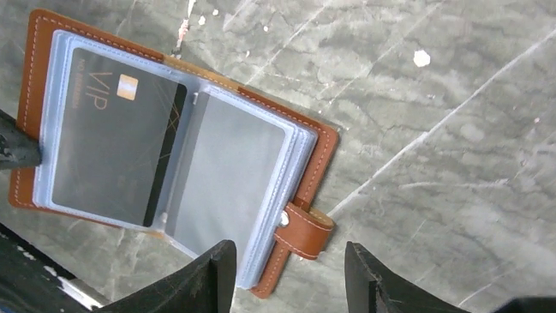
Sweeping your eyes across from the right edge, would the dark grey VIP credit card seen at (124,103) be seen before or after the midpoint?
=> after
In a right-to-left scan of the image, is the dark grey VIP credit card seen at (124,103) met after or before the midpoint?
=> after
